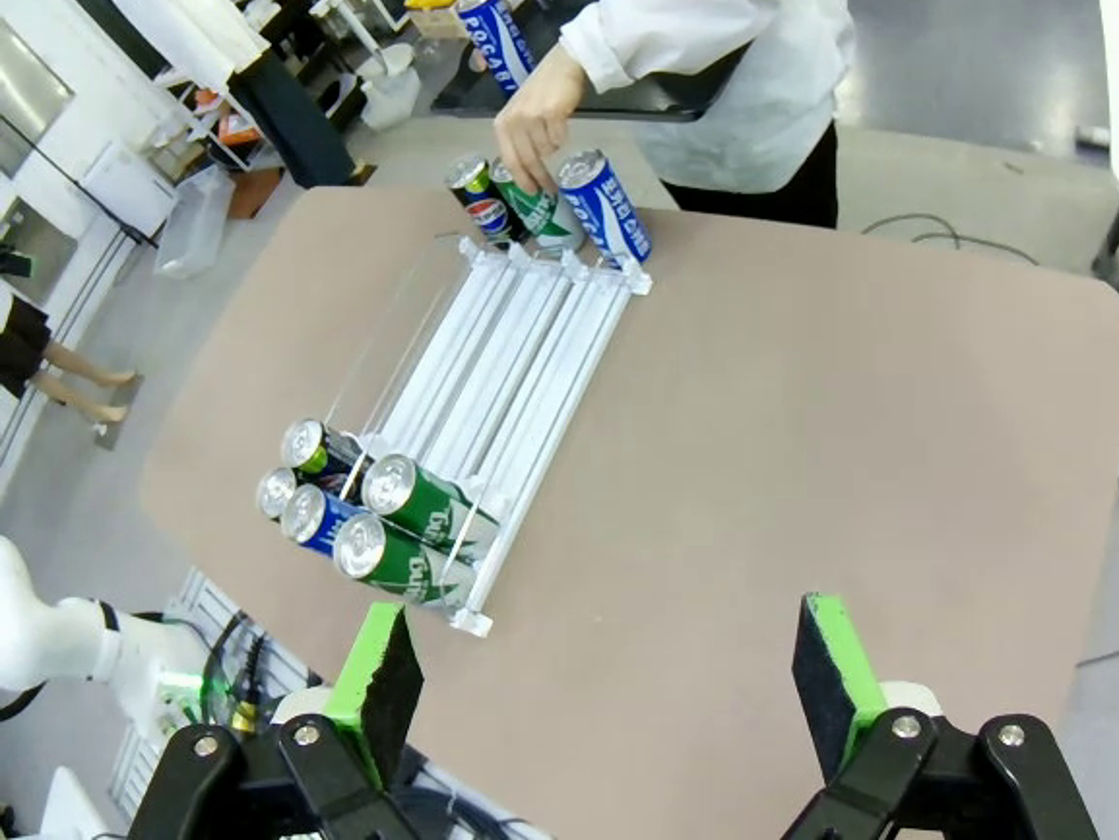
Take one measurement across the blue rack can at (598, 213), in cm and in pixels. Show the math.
True span ~ 5.1 cm
Edge pixels: (582, 223), (628, 196)
Apparent span = sqrt((628 - 582)**2 + (223 - 196)**2) = 53 px
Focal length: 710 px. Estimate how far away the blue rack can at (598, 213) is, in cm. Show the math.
Distance from the camera = focal length * true span / apparent span = 710 * 5.1 / 53 = 68.3 cm
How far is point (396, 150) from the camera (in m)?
2.702
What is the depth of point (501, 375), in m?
0.712
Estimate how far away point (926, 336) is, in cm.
56.7
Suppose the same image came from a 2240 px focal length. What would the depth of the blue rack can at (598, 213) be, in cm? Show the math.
Distance from the camera = focal length * true span / apparent span = 2240 * 5.1 / 53 = 215.5 cm
